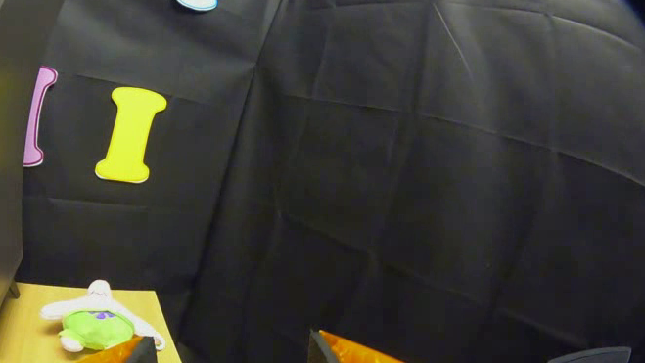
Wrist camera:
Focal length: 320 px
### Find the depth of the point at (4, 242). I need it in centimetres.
Somewhere near 29.2cm.

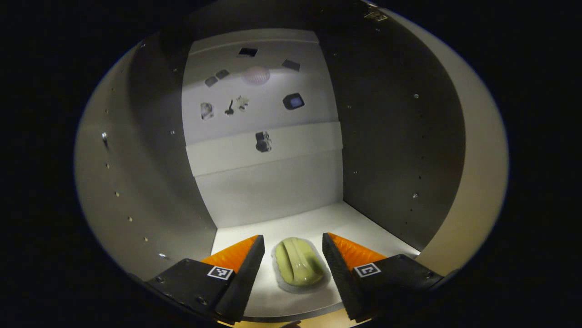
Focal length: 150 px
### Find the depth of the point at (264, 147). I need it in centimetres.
Somewhere near 29.3cm.

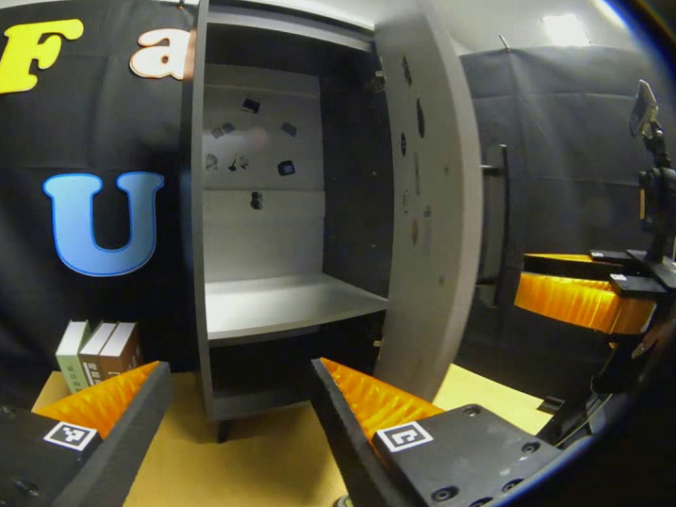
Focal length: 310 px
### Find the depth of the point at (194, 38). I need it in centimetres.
Somewhere near 29.7cm.

